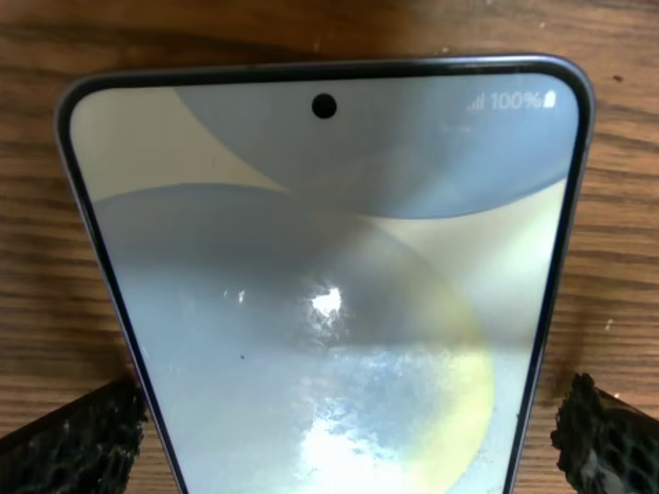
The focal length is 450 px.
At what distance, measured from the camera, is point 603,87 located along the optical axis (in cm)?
6.6

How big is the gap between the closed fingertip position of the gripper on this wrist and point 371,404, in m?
0.009

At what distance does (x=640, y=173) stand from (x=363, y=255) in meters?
0.050

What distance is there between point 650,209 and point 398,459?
70 millimetres

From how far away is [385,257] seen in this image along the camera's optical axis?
0.073 m

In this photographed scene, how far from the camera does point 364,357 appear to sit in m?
0.082

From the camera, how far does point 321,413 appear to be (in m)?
0.089

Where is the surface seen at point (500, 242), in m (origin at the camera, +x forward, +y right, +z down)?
(0.071, 0.028, -0.001)

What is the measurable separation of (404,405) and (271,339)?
3.0cm

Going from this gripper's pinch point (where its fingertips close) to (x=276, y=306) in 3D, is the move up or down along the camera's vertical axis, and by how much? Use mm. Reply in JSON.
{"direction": "up", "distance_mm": 24}

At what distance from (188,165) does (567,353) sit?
0.083 m

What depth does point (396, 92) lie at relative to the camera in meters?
0.060

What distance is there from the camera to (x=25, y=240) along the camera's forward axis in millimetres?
80

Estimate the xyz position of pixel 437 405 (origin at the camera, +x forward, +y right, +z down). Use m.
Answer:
(0.088, 0.022, 0.032)

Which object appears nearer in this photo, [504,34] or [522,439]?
[504,34]

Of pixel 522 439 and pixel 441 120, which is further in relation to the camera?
pixel 522 439

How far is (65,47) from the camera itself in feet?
0.216

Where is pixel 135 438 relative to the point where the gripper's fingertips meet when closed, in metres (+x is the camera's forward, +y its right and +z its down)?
(0.002, -0.046, 0.007)

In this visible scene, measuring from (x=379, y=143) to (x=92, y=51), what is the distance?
43mm

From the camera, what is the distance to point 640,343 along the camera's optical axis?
3.54 inches

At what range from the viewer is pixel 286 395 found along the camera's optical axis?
0.087 metres

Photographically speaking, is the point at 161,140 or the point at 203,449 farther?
the point at 203,449

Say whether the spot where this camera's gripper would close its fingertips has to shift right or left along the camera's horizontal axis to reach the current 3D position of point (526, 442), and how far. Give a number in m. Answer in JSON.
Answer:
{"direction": "right", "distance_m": 0.043}

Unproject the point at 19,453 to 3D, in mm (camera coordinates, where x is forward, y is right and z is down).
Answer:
(66, -44, 30)

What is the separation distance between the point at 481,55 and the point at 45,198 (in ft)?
0.241
